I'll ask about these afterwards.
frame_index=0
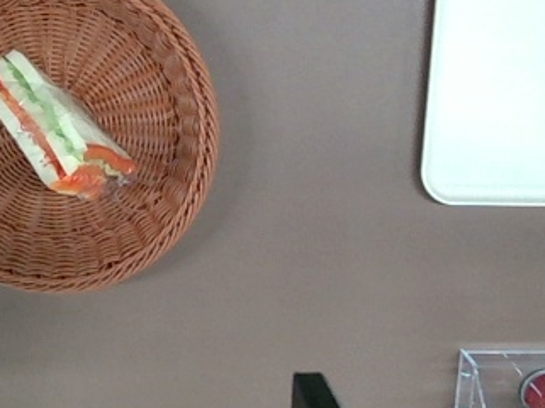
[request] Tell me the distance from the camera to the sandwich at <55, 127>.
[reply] ~505 millimetres
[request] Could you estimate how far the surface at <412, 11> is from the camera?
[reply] ~602 millimetres
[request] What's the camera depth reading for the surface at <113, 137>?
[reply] ~588 millimetres
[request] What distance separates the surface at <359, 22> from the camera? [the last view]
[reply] ~600 millimetres
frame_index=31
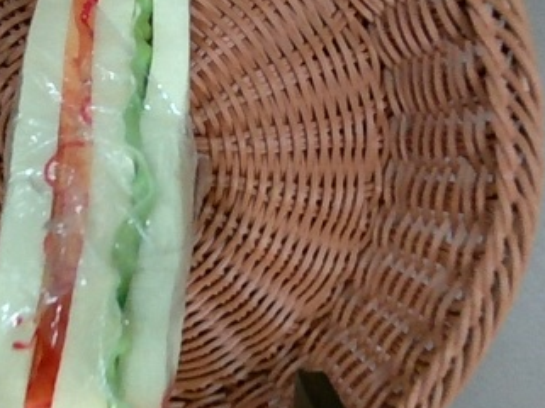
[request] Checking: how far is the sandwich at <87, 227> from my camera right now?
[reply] ~182 millimetres
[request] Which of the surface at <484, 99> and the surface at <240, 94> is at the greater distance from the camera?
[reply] The surface at <240, 94>
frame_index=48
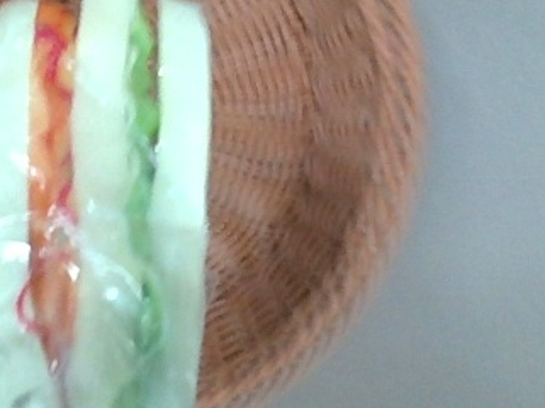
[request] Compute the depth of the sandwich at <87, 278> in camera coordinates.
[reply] ~100 millimetres
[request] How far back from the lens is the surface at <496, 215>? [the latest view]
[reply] ~332 millimetres
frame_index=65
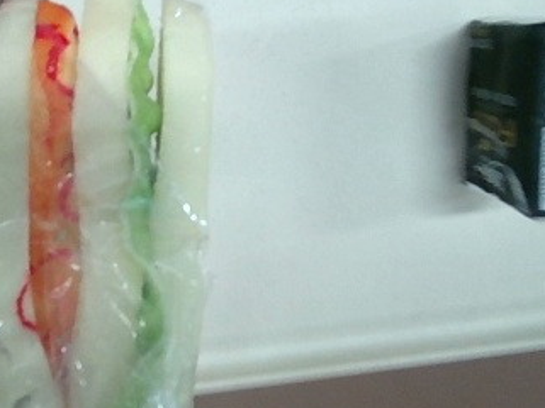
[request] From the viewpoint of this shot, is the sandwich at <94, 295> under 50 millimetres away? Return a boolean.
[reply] False
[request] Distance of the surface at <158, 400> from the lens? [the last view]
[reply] ~103 millimetres
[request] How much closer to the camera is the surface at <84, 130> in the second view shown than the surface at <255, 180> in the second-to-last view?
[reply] 124 millimetres
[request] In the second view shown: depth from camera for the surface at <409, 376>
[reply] ~240 millimetres
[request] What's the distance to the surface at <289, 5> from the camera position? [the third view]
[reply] ~291 millimetres
